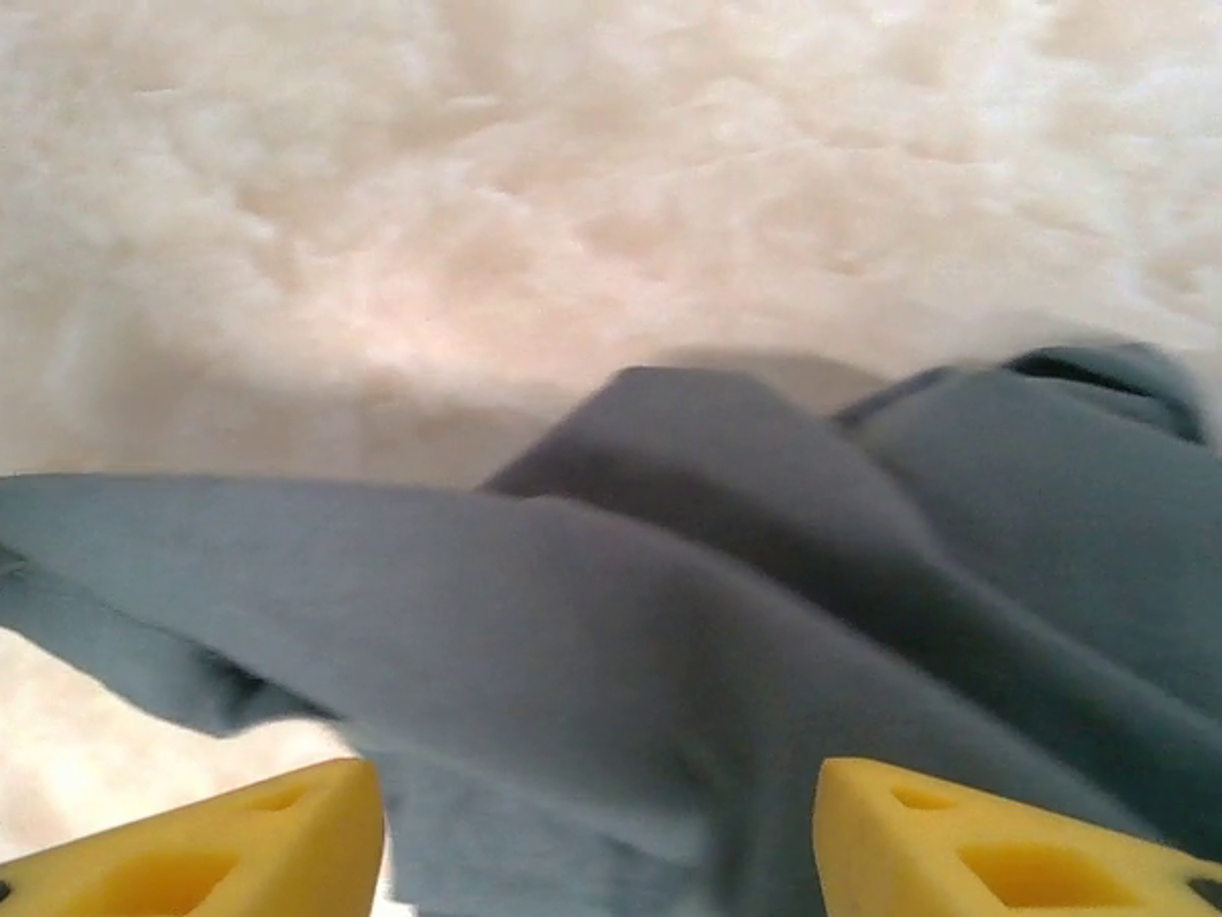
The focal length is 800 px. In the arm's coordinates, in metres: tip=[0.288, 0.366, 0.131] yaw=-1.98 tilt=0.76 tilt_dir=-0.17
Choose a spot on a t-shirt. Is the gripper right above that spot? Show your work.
T-shirt: at (655, 651)
Spot straight below the gripper: (667, 772)
Offset right in the picture ~ -0.001 m
Offset up in the picture ~ 0.022 m
Picture right, in the arm's axes = (cos(yaw), sin(yaw)) = (cos(-1.98), sin(-1.98)) = (-0.398, -0.917)
Picture up, in the arm's axes = (-sin(yaw), cos(yaw)) = (0.917, -0.398)
Move = offset right * picture right + offset up * picture up = -0.001 * (-0.398, -0.917) + 0.022 * (0.917, -0.398) = (0.021, -0.008) m
New position = tip + move = (0.288, 0.366) + (0.021, -0.008) = (0.309, 0.358) m
Distance to move = sqrt(0.021**2 + (-0.008)**2) = 0.022 m
Lined up (within 0.02 m)? 0.022 >= 0.02, so no
